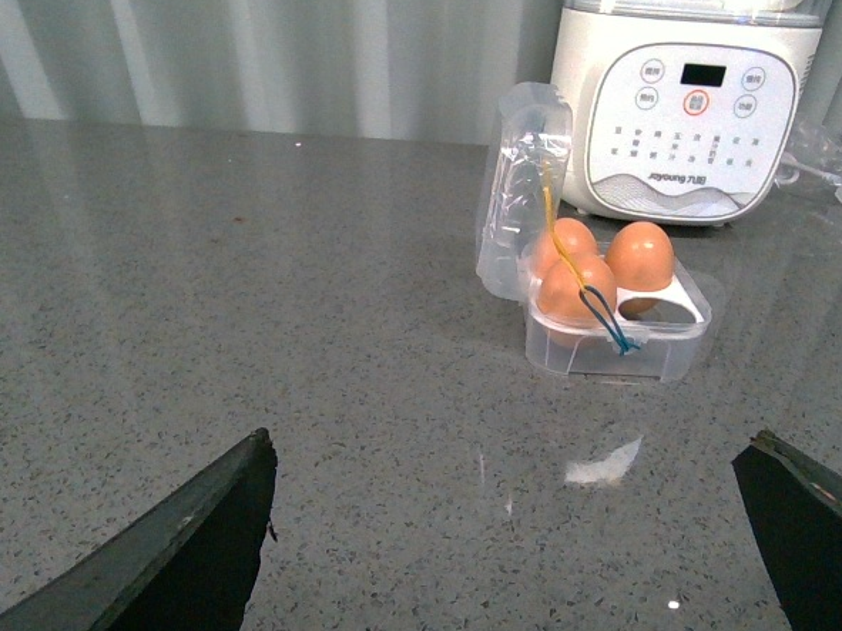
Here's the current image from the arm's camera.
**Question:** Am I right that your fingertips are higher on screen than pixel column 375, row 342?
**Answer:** no

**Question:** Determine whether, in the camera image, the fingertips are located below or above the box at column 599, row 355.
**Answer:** below

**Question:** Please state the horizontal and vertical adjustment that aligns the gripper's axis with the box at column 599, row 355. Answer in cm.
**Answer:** 7.0 centimeters right, 9.7 centimeters down

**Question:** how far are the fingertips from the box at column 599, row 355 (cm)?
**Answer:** 22.0 centimeters

